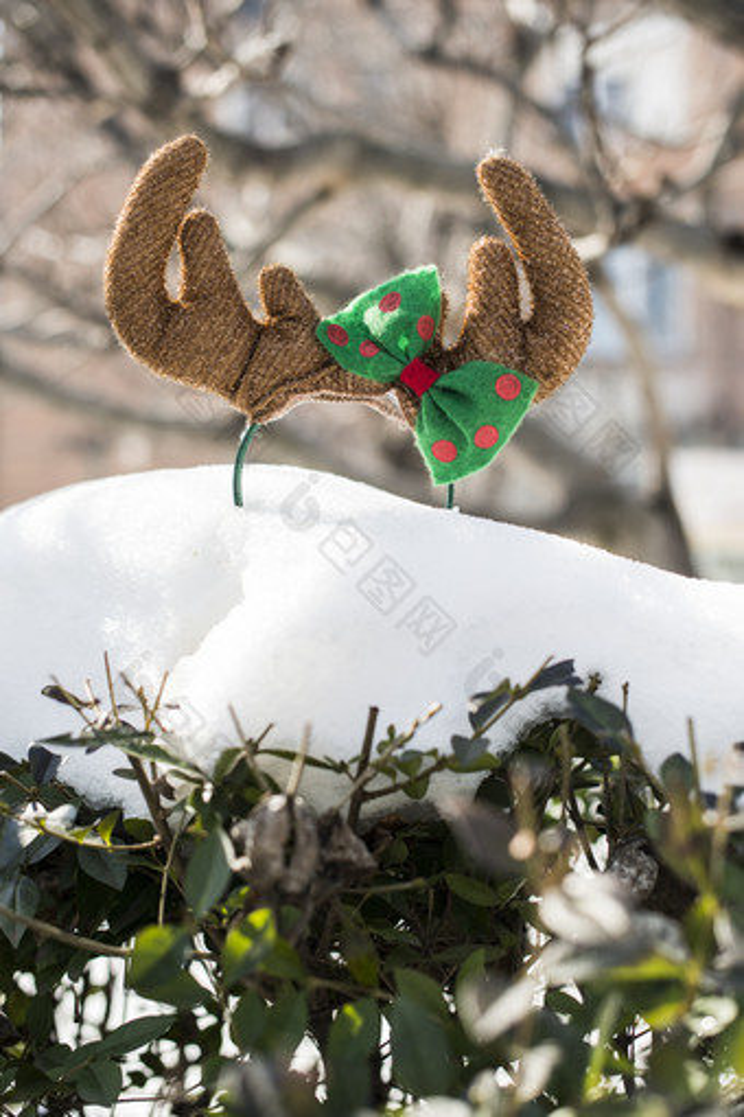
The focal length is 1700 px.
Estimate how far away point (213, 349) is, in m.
0.938
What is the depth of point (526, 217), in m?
0.915
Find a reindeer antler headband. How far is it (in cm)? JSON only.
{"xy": [364, 329], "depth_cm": 95.1}
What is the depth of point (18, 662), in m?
0.833
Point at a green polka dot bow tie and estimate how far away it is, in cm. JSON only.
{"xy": [443, 397], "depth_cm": 95.3}
